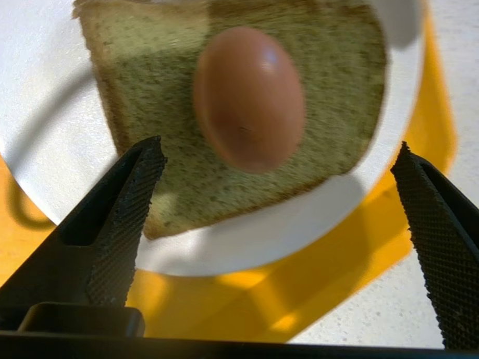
What depth would a depth sensor at the camera report for the reddish-brown egg (cm)?
12.3 centimeters
Quick check: width of the reddish-brown egg (cm)?
4.4 centimeters
What's the length of the vector from the white plate to the reddish-brown egg (cm)?
8.9 centimeters
what depth is the white plate at
Measure in cm.
13.8 centimeters
